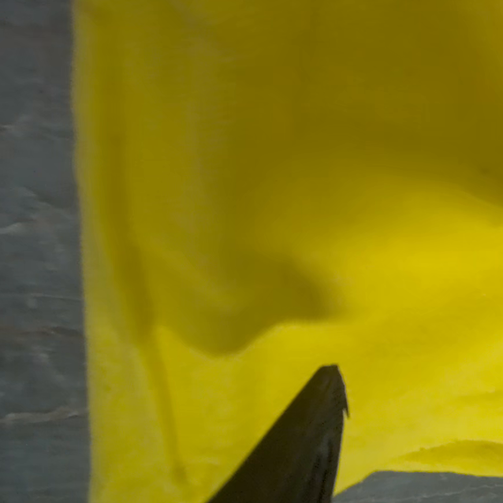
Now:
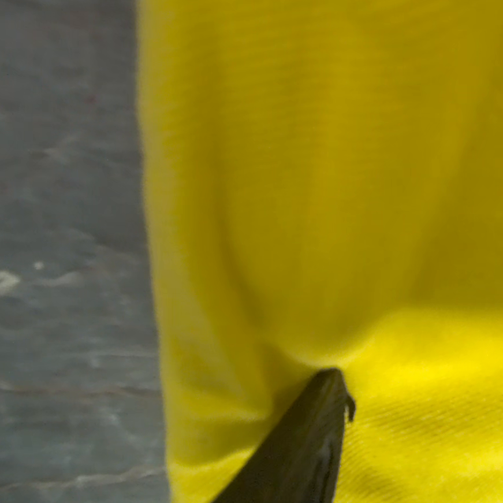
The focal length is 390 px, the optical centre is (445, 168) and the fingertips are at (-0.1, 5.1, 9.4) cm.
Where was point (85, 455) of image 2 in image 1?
[16, 392]
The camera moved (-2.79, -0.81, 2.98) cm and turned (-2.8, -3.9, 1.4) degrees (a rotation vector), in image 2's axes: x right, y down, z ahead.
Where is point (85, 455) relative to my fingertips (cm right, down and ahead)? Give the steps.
Same point in image 1: (16, 392)
Lens distortion: small
Without the rotation = (16, 392) rotated by (2.8, 3.9, -1.4) degrees = (85, 363)
Disparity in y = 363 - 455 = -92 px
Pixels from centre = 363 - 168 = 195 px
Depth = (focal length * move down - pixels from centre * move ahead) / disparity = (390 * (-0.81) - 195 * 2.98) / (-92) = (-315.9 - 581.1) / (-92) = -897 / (-92) = 9.8 cm
Right of the camera ≈ -9.1 cm
Down from the camera ≈ 6.7 cm
Offset = (right, down, depth) - fingertips = (-9.1, 6.7, 9.8) - (-0.1, 5.1, 9.4) = (-9.0, 1.6, 0.4) cm
If I closed now, would that point be between the fingertips? no
